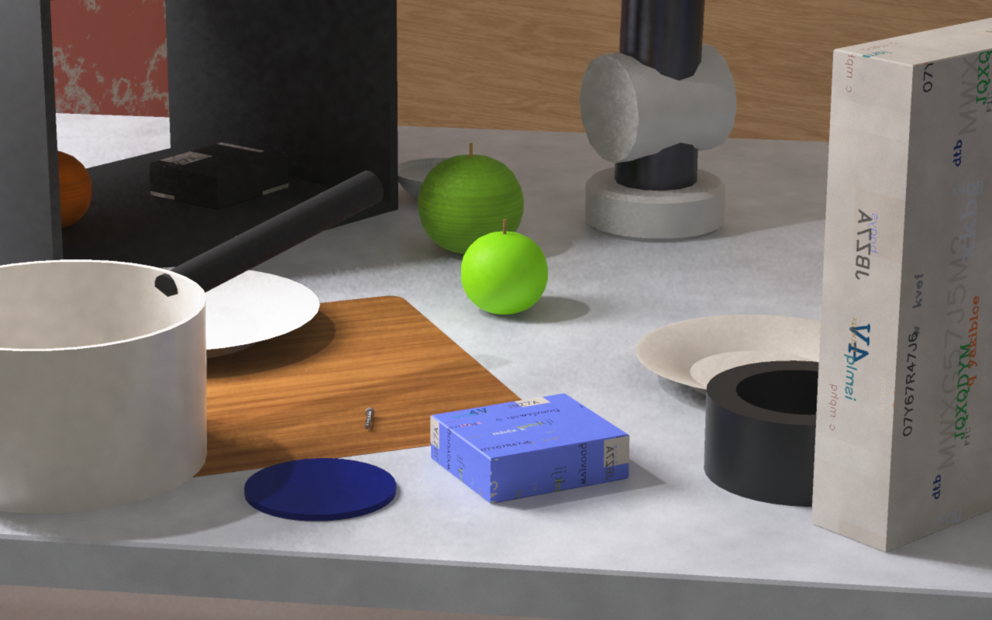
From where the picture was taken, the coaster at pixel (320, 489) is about 1.40 m away.
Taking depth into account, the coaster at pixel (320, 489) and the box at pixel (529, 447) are 0.12 m apart.
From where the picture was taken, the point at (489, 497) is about 1.39 m away.
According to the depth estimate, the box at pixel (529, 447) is 1.40 m from the camera.
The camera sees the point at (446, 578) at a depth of 1.31 m.
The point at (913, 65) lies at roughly 1.25 m from the camera.
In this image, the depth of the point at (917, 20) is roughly 4.19 m.
